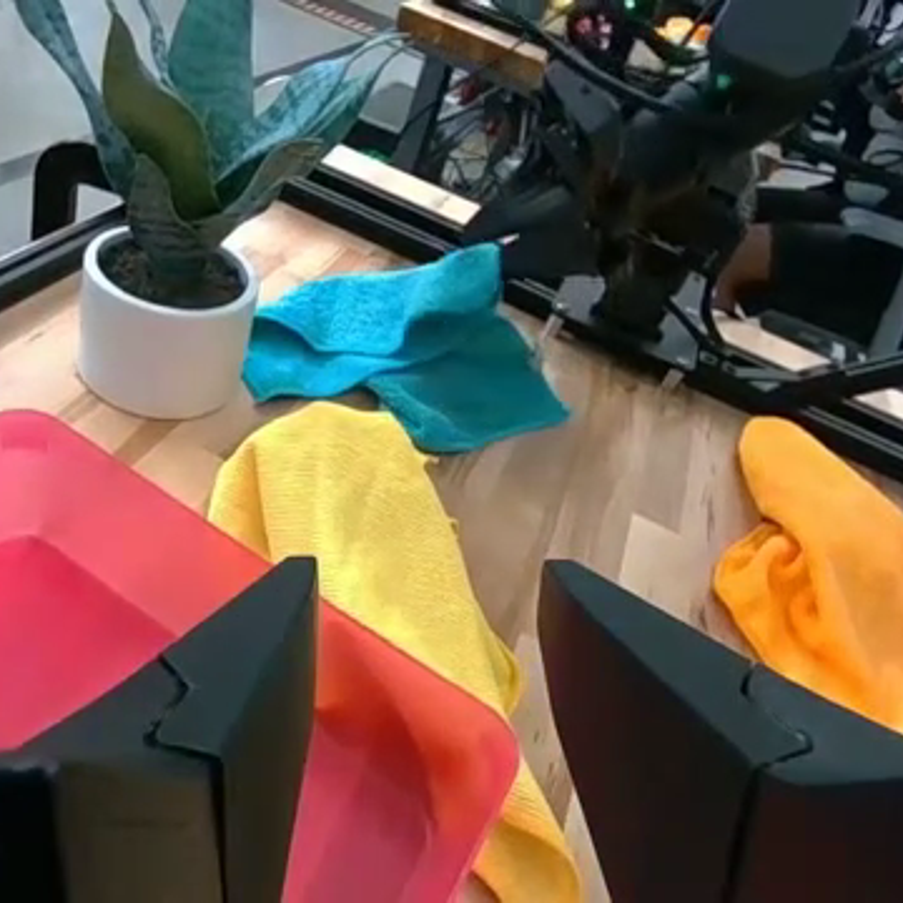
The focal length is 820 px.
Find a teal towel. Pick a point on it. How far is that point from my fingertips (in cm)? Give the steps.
Where the fingertips would meet: pixel (444, 601), depth: about 11.0 cm
Teal towel: pixel (400, 334), depth: about 56.0 cm
Forward = object depth - fingertip depth = 56.0 - 11.0 = 45.0 cm
Right of the fingertips: about 1.1 cm
Down from the fingertips: about -10.5 cm
Total distance = sqrt(forward^2 + right^2 + down^2) = sqrt(45.0^2 + 1.1^2 + (-10.5)^2) = 46.2 cm
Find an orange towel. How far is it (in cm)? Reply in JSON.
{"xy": [869, 615], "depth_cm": 47.9}
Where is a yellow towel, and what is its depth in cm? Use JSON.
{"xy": [322, 490], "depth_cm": 37.4}
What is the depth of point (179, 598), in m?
0.358
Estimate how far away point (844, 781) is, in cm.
5.1
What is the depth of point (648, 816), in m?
0.074
